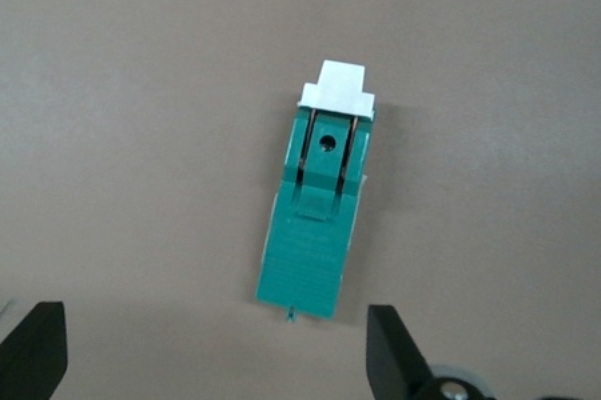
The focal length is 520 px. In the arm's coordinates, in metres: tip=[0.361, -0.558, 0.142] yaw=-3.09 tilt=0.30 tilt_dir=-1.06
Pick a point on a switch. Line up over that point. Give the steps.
Switch: pixel (318, 212)
Where the gripper would land: (261, 292)
Gap right in the picture ≈ 0.032 m
Gap up in the picture ≈ 0.041 m
Picture right, in the arm's axes = (cos(yaw), sin(yaw)) = (cos(-3.09), sin(-3.09)) = (-0.999, -0.052)
Picture up, in the arm's axes = (-sin(yaw), cos(yaw)) = (0.052, -0.999)
Move = gap right * picture right + gap up * picture up = 0.032 * (-0.999, -0.052) + 0.041 * (0.052, -0.999) = (-0.030, -0.043) m
Goal = tip + move = (0.361, -0.558) + (-0.030, -0.043) = (0.331, -0.601) m
Distance to move = sqrt((-0.030)^2 + (-0.043)^2) = 0.052 m
Already lined up (within 0.02 m)? 0.052 >= 0.02, so no
